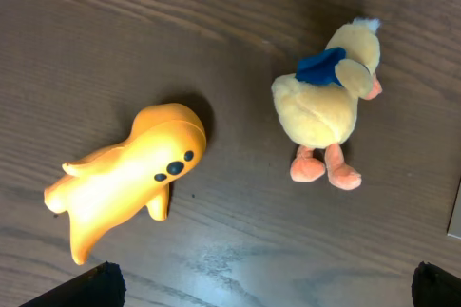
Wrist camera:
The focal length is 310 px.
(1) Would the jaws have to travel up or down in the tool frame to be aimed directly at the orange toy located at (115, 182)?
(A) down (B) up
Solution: A
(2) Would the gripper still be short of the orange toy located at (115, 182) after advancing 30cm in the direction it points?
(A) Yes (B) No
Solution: B
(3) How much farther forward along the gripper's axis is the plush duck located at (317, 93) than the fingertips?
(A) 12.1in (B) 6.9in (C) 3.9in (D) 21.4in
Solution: B
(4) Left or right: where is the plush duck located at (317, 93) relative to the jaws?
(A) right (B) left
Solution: A
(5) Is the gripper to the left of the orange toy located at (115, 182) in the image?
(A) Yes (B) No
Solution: B
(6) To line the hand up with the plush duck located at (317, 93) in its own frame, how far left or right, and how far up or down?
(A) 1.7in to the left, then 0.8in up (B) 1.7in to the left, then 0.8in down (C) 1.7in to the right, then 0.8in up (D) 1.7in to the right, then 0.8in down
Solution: C
